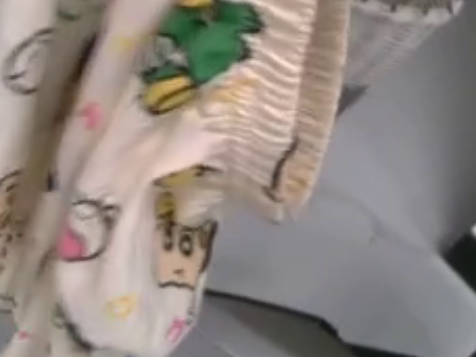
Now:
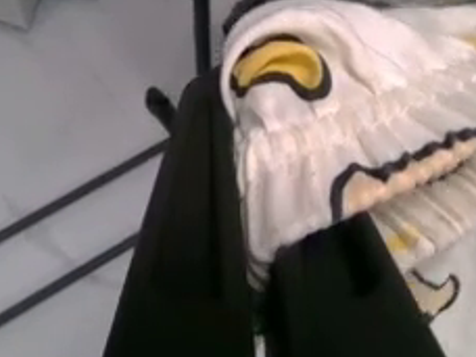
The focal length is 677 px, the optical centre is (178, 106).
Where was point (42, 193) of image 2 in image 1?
out of view
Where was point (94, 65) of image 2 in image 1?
out of view
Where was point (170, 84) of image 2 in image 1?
out of view
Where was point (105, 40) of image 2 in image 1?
out of view
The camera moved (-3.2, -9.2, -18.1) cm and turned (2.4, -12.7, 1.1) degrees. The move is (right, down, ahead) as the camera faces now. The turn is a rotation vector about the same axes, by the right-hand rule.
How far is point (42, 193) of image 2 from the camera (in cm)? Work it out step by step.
In image 1: out of view, so can't triangulate
Depth ~ 126.3 cm
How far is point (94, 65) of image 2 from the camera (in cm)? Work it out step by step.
In image 1: out of view, so can't triangulate
Depth ~ 145.5 cm
